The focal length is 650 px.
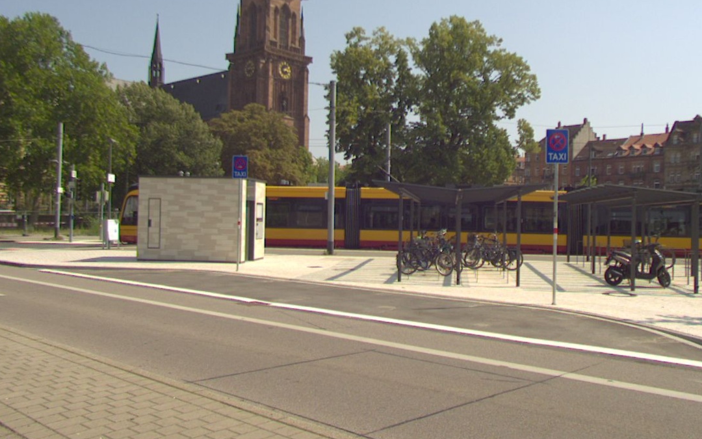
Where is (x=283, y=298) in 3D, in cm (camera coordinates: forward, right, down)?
(1289, -133, 152)

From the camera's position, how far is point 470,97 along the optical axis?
60.0 metres

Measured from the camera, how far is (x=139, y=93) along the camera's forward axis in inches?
2925

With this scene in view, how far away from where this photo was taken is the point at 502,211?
803 inches

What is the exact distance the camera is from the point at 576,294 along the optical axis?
14520mm

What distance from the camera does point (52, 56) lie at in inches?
2495

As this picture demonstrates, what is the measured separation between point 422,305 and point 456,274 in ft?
27.0

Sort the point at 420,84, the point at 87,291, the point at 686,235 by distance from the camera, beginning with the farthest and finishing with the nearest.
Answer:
the point at 420,84, the point at 686,235, the point at 87,291

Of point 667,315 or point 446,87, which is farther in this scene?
point 446,87

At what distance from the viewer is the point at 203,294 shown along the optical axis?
44.4 feet

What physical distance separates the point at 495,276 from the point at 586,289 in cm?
325

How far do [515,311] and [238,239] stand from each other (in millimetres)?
12810

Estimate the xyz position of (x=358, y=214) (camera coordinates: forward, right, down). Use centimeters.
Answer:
(3318, 40, -26)

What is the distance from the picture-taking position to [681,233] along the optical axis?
100 feet

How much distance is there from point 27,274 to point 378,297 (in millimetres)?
10772

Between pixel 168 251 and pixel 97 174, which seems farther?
pixel 97 174

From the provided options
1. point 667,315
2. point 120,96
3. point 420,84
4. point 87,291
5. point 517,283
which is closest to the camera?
point 667,315

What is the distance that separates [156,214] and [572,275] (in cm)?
1382

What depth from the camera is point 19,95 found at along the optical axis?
60.6m

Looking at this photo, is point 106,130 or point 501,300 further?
point 106,130

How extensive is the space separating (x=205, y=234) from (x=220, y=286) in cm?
743

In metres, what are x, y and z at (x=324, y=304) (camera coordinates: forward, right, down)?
(11.93, -0.48, 1.50)

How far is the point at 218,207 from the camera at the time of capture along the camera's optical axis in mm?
22116
